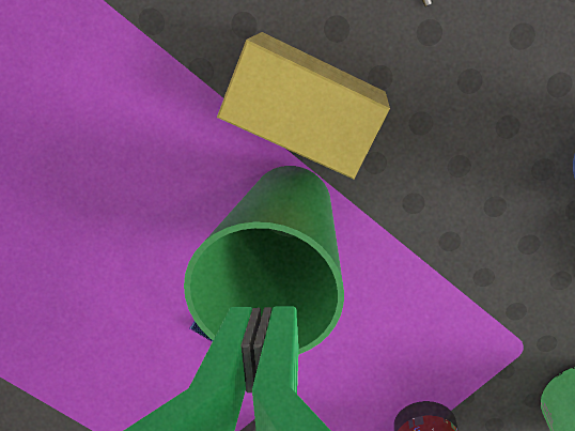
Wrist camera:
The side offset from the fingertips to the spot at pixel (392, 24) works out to 4 cm right.
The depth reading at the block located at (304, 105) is 27 cm.
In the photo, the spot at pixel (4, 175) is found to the left of the gripper.
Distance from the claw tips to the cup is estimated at 20 cm.
